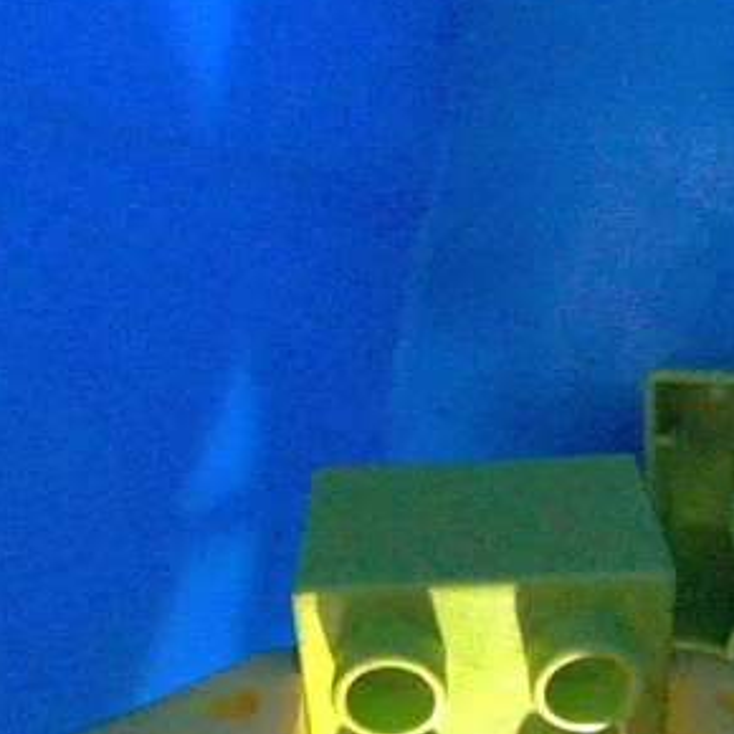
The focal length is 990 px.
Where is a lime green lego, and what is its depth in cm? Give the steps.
Pixel: (482, 606)
Edge pixels: (307, 696), (661, 696)
Size in the image = 661 - 307 = 354 px
Real size ≈ 2.9 cm
Depth = focal length * real size / size in the image = 990 * 2.9 / 354 = 8.1 cm
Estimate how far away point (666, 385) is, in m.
0.115
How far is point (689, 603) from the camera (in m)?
0.115
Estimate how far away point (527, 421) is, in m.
0.129
